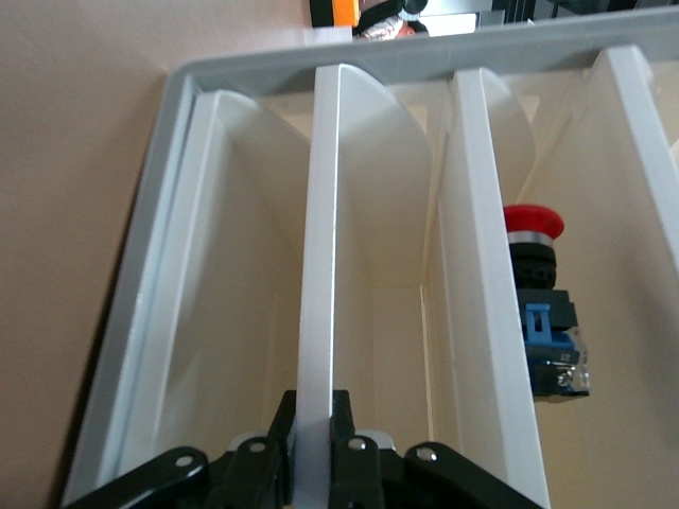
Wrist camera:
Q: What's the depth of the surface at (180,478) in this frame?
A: 0.103 m
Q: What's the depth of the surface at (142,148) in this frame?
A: 0.190 m
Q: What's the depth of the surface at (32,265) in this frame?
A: 0.130 m
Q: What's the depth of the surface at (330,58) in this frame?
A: 0.201 m
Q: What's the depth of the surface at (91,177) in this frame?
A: 0.156 m
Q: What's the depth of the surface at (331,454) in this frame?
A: 0.128 m
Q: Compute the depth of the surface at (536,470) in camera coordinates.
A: 0.127 m
